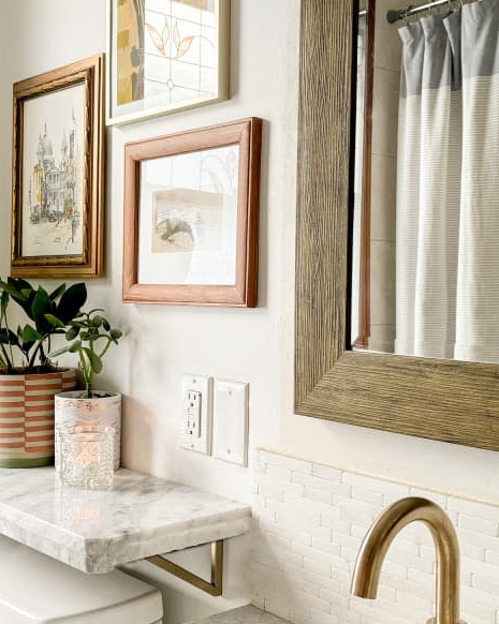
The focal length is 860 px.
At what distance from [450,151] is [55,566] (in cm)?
88

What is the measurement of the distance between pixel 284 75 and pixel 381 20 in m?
0.18

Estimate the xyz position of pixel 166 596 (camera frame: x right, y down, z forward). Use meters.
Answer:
(-0.13, 0.44, 1.33)

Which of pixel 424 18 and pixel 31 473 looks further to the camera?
pixel 31 473

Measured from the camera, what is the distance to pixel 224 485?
1225 millimetres

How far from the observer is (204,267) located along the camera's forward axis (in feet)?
4.06

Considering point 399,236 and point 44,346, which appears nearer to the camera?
point 399,236

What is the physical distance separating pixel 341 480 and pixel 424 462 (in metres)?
0.12

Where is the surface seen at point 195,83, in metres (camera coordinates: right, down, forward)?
(-0.08, -0.33, 1.24)

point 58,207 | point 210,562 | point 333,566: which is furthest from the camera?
point 58,207

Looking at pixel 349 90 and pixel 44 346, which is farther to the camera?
pixel 44 346

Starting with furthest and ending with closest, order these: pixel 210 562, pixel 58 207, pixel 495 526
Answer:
pixel 58 207
pixel 210 562
pixel 495 526

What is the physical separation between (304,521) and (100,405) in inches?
16.1

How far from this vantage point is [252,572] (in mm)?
1151

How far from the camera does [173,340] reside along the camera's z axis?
1.32 m

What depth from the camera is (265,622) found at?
3.57ft

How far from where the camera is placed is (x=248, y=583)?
1.16 metres

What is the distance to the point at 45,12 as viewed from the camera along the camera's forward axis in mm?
1640

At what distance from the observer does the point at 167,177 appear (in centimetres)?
131

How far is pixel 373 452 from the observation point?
1.00 meters

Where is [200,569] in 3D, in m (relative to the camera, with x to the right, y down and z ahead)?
(-0.07, 0.38, 1.26)

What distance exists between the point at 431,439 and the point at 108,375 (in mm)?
702

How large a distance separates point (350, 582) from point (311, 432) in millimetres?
184
